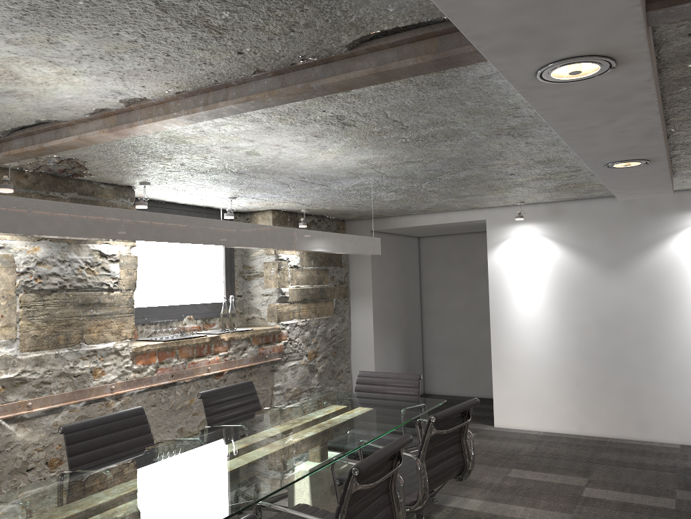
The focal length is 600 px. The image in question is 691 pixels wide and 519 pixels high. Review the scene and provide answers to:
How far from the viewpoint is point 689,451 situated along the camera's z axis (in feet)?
16.0

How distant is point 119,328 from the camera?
3961 millimetres

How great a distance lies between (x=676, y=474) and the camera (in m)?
4.31

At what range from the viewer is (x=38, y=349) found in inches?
136

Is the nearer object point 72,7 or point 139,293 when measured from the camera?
point 72,7

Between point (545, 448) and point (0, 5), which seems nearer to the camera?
point (0, 5)

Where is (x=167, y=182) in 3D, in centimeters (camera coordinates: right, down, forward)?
(-118, -51, 398)

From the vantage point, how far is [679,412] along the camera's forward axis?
507 centimetres

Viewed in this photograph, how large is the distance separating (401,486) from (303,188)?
247cm

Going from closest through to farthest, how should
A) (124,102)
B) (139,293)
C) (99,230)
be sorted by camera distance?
(99,230), (124,102), (139,293)

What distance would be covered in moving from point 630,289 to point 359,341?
9.13ft

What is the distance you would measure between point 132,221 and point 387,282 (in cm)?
489

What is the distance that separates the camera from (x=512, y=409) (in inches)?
227

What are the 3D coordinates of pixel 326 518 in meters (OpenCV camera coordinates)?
(-0.08, 1.10, 2.54)

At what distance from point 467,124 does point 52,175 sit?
2486 millimetres

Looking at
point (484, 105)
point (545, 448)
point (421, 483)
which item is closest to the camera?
point (484, 105)

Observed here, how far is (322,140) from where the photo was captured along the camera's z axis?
116 inches

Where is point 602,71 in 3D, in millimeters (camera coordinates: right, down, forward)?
(709, -516, 1649)

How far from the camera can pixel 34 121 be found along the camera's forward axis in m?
2.48

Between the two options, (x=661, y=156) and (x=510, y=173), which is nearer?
(x=661, y=156)

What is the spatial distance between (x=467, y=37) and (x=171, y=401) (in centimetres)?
363

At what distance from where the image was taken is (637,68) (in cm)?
164

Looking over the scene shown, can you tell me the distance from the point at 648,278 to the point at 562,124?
11.7ft
